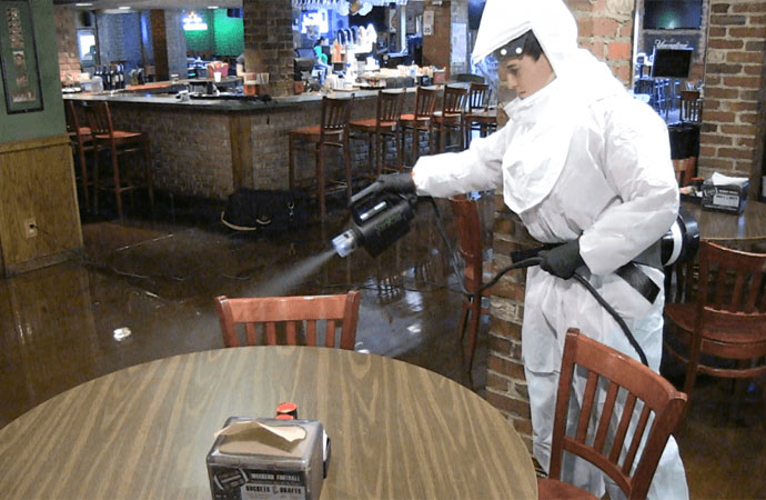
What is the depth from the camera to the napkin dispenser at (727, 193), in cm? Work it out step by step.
Edges: (701, 189), (746, 197)
Physical size across the line of sight ~ 21.5 cm
Size in the image = sqrt((746 - 701)**2 + (197 - 189)**2) = 46 px
Focal length ~ 730 px
Depth = focal length * physical size / size in the image = 730 * 21.5 / 46 = 341.2 cm
